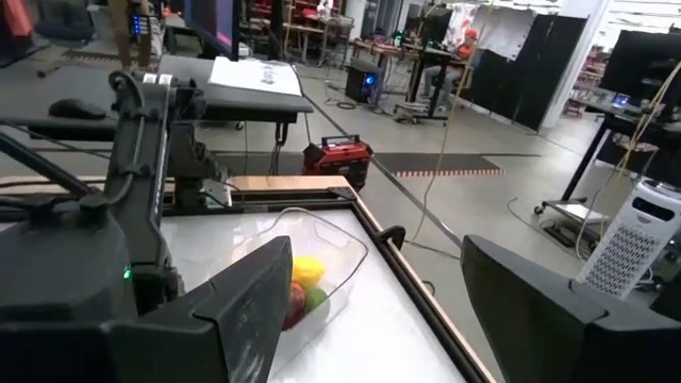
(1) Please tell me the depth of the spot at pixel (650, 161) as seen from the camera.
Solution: 250cm
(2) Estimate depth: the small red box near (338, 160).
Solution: 276cm
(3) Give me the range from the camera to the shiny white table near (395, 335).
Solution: 54cm
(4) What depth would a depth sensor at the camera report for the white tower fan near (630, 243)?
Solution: 137cm
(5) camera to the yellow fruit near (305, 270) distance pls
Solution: 56cm
